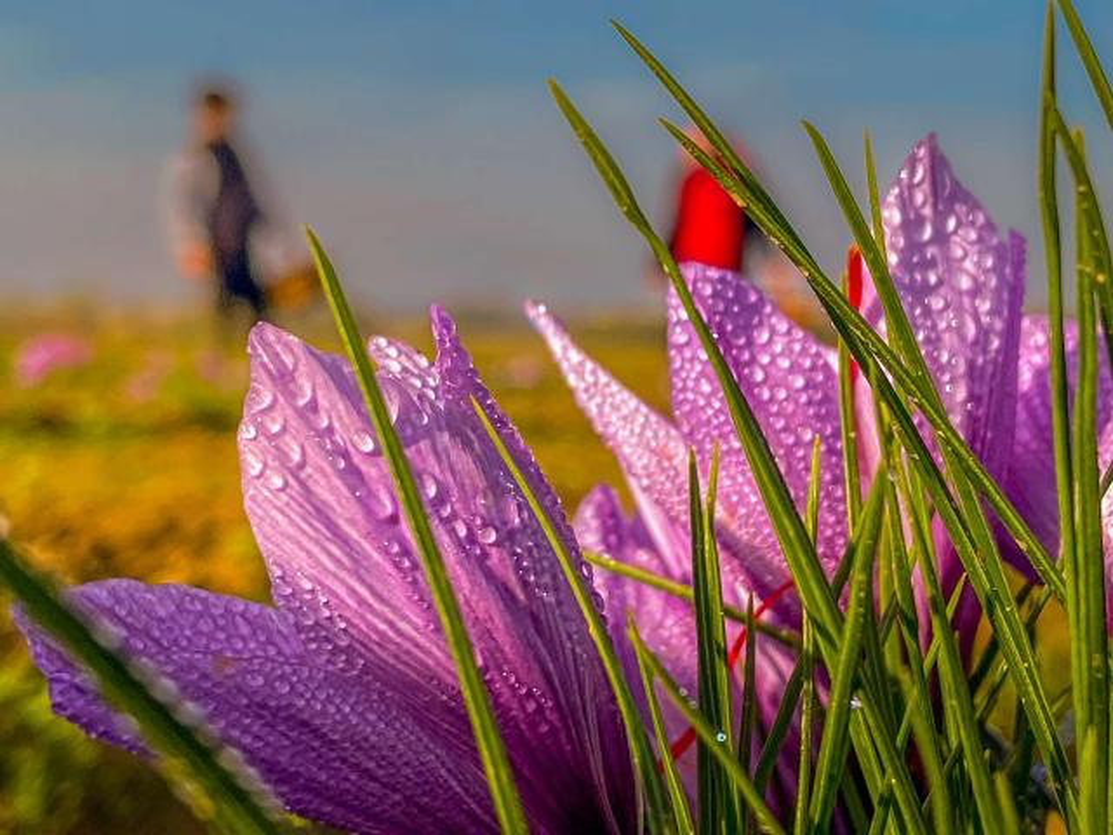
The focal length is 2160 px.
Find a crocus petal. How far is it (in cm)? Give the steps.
Location: (383, 574)
Edge pixels: (258, 327), (623, 821)
Size in the image = sqrt((623 - 258)^2 + (821 - 327)^2) = 614 px
Physical size: about 4.4 cm
Distance from the camera = focal length * physical size / size in the image = 2160 * 4.4 / 614 = 15.5 cm
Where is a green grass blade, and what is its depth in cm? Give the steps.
Location: (733, 395)
Edge pixels: (555, 82), (837, 630)
Size in the image = sqrt((837 - 555)^2 + (630 - 82)^2) = 616 px
Physical size: about 4.3 cm
Distance from the camera = focal length * physical size / size in the image = 2160 * 4.3 / 616 = 15.1 cm
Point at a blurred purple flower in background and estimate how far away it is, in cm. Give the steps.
Location: (49, 355)
Edge pixels: (13, 367), (91, 343)
Size in the image = sqrt((91 - 13)^2 + (367 - 343)^2) = 82 px
Physical size: about 5.3 cm
Distance from the camera = focal length * physical size / size in the image = 2160 * 5.3 / 82 = 139.6 cm
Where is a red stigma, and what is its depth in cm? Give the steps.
Location: (731, 663)
Edge pixels: (661, 769), (790, 580)
Size in the image = sqrt((790 - 661)^2 + (769 - 580)^2) = 229 px
Physical size: about 1.9 cm
Distance from the camera = focal length * physical size / size in the image = 2160 * 1.9 / 229 = 17.9 cm
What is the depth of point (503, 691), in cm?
15.6
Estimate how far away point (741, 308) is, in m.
0.189
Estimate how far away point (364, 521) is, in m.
0.154
